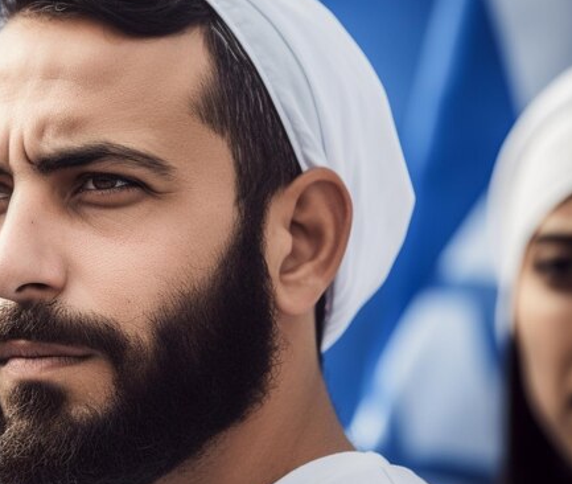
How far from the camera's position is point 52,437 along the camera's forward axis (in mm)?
2373

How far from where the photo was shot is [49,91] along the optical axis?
249 cm

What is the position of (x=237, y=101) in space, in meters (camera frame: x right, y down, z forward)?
(-0.10, -0.29, 2.58)

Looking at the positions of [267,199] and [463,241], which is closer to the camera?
[267,199]

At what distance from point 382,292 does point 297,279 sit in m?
2.01

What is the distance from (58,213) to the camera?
8.08 ft

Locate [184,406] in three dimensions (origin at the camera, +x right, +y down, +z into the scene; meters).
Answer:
(-0.20, 0.33, 2.48)

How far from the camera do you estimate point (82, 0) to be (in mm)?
2521

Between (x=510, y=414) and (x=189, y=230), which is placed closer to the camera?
(x=189, y=230)

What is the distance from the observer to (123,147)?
244 centimetres

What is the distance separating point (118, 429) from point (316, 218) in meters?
0.64

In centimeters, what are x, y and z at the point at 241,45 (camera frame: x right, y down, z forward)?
(-10, -42, 263)

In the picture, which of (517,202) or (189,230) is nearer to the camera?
(189,230)

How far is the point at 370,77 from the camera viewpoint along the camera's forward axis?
113 inches

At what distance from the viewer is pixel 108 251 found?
241cm

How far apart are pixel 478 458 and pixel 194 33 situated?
2.34 meters

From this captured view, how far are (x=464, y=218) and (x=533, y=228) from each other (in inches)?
25.9

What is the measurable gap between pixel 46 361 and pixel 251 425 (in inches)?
18.2

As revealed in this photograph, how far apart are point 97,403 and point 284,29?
0.90m

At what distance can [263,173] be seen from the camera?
102 inches

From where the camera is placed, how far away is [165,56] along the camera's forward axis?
253 cm
